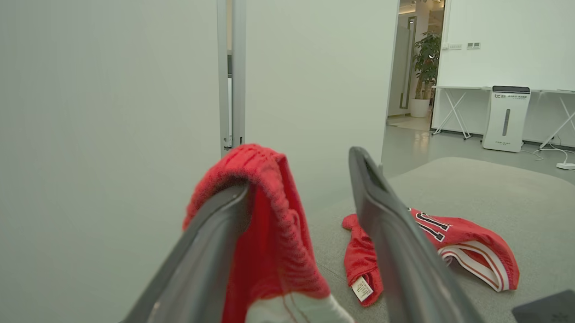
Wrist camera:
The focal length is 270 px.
**What's the camera's distance to the surface at (258, 4)?**
The depth of the surface at (258, 4) is 29 inches.

**Distance from camera: which is greater, the surface at (423, 141) or the surface at (317, 131)?**
Seen from the camera, of the surface at (423, 141) and the surface at (317, 131) the further one is the surface at (423, 141).

**depth from camera for the surface at (388, 70)**
Along the camera's viewing axis, the surface at (388, 70) is 53 inches out.

**For this image, is the camera closer to the surface at (279, 33) or not, when compared with the surface at (362, 128)?**
Yes

